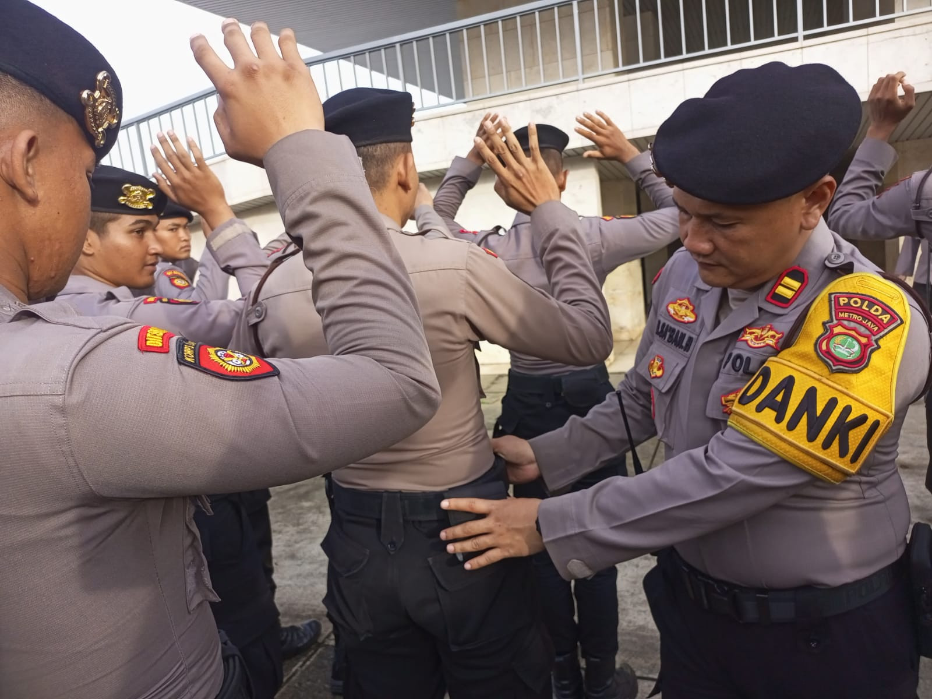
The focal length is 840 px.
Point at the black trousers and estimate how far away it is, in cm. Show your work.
Position in the image: (557, 593)
Endpoints: (546, 377), (585, 655)
Size in the image = √((585 - 546)² + (655 - 377)²) = 281 px
Real size ≈ 83.7 cm
Depth = focal length · real size / size in the image = 840 · 83.7 / 281 = 250.2 cm
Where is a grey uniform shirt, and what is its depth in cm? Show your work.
Position in the image: (452, 335)
Endpoints: (237, 347), (597, 282)
Size in the image = √((597 - 237)² + (347 - 282)²) = 366 px
Real size ≈ 69.6 cm
Depth = focal length · real size / size in the image = 840 · 69.6 / 366 = 159.7 cm
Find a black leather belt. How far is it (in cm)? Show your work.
Position in the image: (781, 599)
Endpoints: (689, 596), (885, 592)
Size in the image = √((885 - 689)² + (596 - 592)²) = 196 px
Real size ≈ 32.5 cm
Depth = focal length · real size / size in the image = 840 · 32.5 / 196 = 139.3 cm
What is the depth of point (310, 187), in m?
1.034
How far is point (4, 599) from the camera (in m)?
0.985
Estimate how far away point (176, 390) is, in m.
0.932
